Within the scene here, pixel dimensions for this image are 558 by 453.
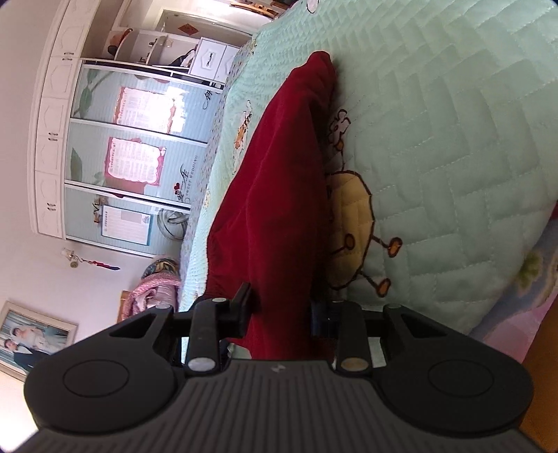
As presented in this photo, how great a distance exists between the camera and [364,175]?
0.504ft

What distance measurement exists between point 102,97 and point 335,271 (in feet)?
8.823

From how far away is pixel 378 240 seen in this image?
0.134m

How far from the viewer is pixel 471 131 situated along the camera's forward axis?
86 mm

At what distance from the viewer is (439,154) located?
0.103 m

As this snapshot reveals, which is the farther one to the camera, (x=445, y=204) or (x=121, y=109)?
(x=121, y=109)

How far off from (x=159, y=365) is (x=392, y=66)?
19.2 cm

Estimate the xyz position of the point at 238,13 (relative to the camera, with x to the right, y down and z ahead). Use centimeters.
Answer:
(-69.5, -348.4, 312.2)

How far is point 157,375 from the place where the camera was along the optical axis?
49mm

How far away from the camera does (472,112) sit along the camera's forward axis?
84 millimetres

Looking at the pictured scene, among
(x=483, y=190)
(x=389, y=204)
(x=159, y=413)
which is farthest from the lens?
(x=389, y=204)

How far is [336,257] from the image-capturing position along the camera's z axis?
16.5 cm

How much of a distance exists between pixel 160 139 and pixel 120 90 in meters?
0.670

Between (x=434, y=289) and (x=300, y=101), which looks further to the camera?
(x=300, y=101)

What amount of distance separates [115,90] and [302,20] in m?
2.394

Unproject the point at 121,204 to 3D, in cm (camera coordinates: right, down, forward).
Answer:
(-168.9, -25.2, 237.9)

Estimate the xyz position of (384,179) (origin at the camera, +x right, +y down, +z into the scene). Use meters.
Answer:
(0.058, -0.027, 0.138)

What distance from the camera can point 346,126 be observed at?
17.7cm

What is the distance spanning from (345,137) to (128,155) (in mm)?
2598

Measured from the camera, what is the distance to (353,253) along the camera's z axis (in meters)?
0.151

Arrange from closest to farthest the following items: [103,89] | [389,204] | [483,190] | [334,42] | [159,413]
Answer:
1. [159,413]
2. [483,190]
3. [389,204]
4. [334,42]
5. [103,89]

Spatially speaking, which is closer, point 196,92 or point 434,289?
point 434,289

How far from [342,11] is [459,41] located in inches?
6.97
